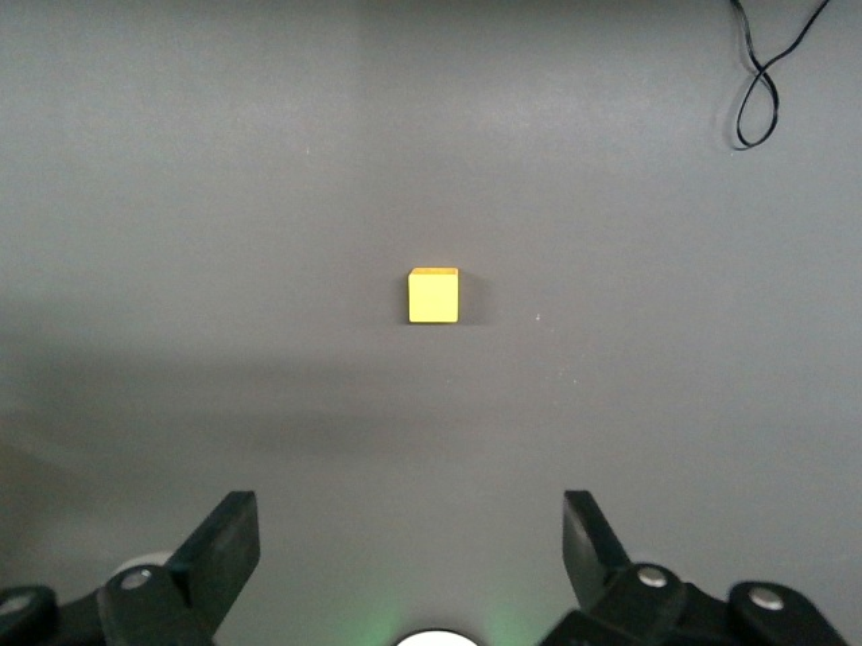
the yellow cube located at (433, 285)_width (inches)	1.9
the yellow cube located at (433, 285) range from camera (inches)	21.0
